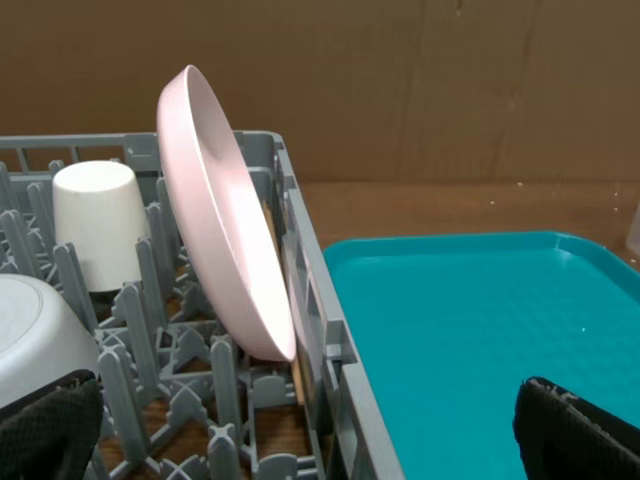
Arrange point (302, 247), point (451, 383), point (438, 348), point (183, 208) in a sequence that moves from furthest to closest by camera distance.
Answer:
point (438, 348) → point (451, 383) → point (302, 247) → point (183, 208)

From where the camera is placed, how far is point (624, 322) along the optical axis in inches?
14.74

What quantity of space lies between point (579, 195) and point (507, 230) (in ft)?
0.574

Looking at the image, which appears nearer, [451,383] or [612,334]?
[451,383]

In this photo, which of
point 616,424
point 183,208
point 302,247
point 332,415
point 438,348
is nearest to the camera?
point 616,424

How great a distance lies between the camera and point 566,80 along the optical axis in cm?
57.7

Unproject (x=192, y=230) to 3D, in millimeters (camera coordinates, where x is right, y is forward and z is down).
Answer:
(-54, 182, -4)

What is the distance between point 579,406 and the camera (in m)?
0.078

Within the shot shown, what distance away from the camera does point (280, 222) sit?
41.8cm

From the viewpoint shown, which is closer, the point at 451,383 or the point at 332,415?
the point at 332,415

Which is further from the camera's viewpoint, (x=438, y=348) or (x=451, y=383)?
(x=438, y=348)

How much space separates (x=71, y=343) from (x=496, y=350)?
0.965ft

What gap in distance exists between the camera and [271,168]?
0.487 meters

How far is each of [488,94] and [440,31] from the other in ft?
0.357

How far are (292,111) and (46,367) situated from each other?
17.39 inches

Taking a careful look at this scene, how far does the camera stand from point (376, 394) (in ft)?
0.979

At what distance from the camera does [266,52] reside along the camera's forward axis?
52.6cm

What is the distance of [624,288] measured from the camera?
412 mm

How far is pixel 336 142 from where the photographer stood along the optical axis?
596 mm

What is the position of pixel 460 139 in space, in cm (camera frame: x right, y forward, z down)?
(19.6, 60.9, -14.1)

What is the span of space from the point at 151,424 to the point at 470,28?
542mm

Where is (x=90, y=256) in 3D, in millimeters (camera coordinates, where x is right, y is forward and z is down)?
(-170, 316, 12)

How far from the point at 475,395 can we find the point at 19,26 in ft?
1.987
